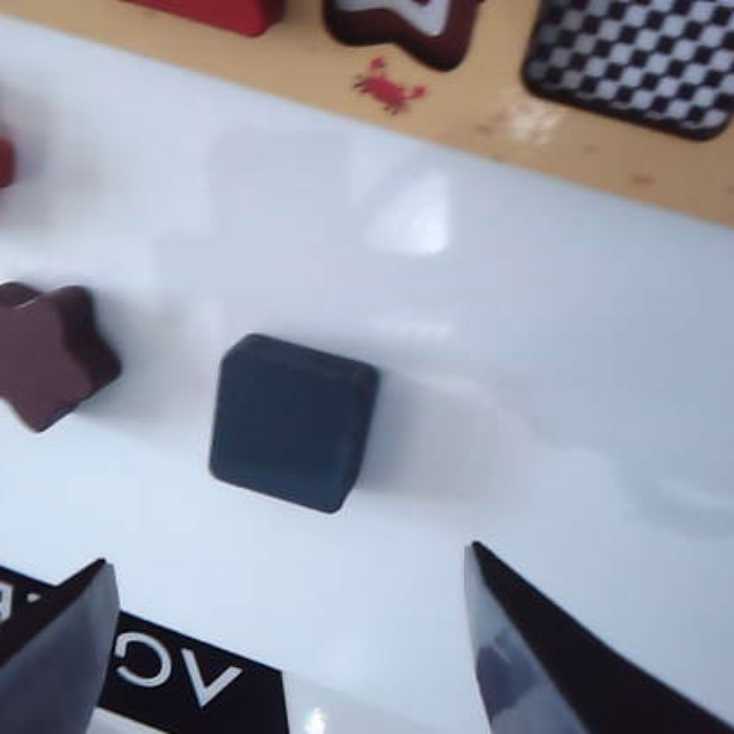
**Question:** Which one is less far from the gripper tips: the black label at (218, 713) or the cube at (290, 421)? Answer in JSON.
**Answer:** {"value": "cube"}

